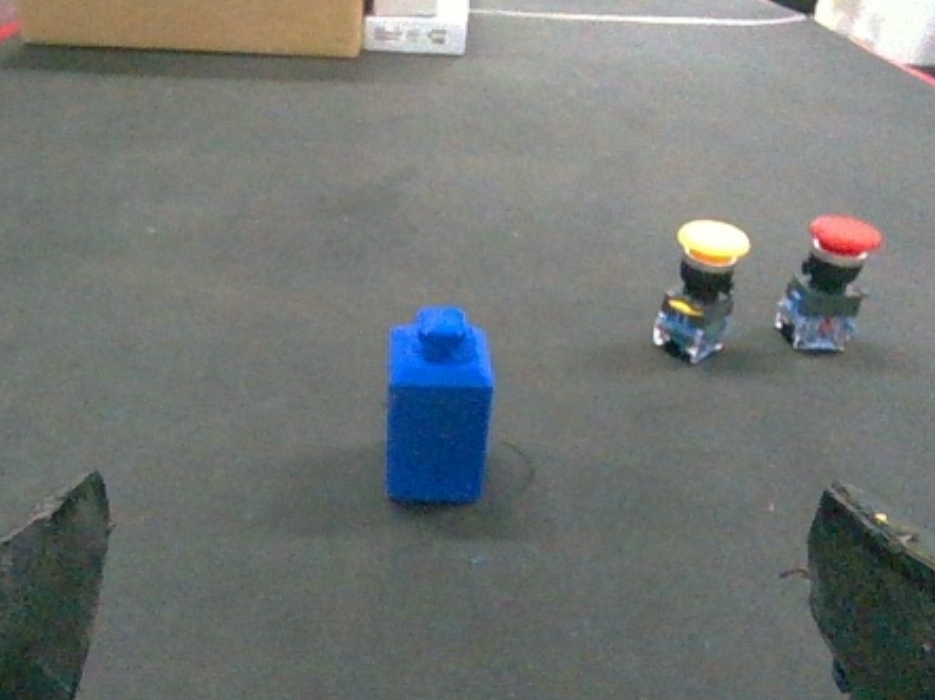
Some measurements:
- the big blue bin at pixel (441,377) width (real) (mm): 45
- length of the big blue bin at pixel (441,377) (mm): 95
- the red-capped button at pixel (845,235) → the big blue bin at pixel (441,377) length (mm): 282
